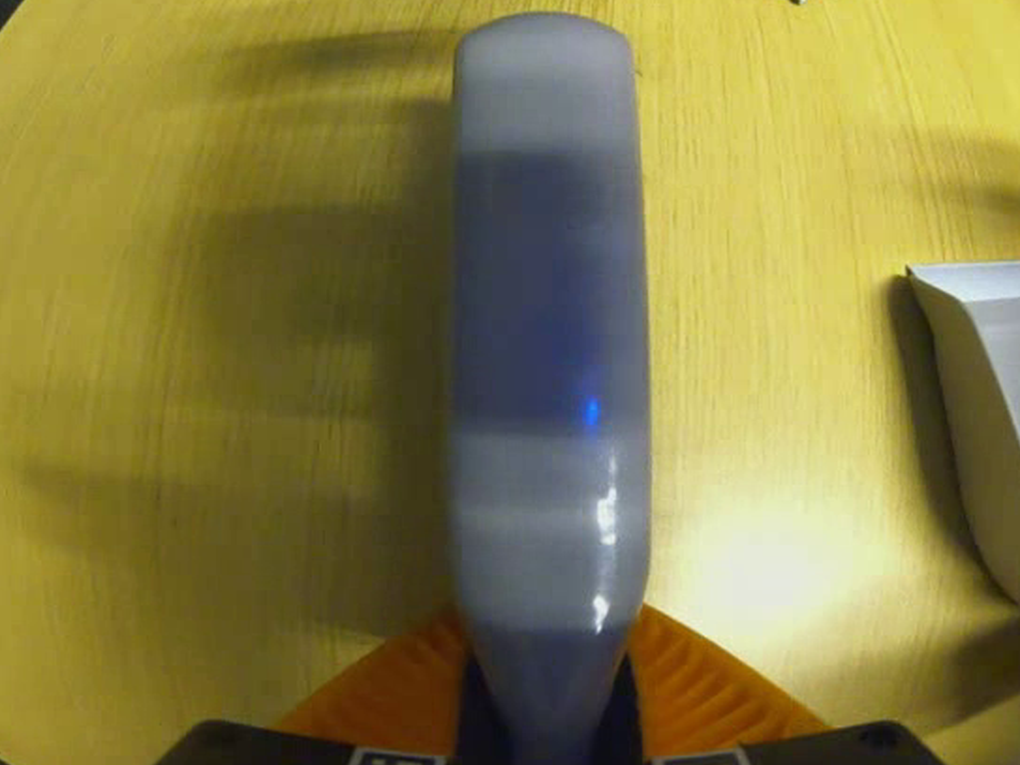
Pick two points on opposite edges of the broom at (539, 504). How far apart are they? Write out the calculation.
Actual size ≈ 3.0 cm
Endpoints: (449, 504), (649, 504)
Apparent size = 649 - 449 = 200 px
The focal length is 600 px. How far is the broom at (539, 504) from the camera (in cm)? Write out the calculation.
Depth = focal length * actual size / apparent size = 600 * 3.0 / 200 = 9.0 cm
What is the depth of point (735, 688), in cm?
8.0
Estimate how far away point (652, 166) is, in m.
0.17
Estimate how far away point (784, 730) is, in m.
0.07
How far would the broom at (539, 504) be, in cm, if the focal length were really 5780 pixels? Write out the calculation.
Depth = focal length * actual size / apparent size = 5780 * 3.0 / 200 = 86.7 cm
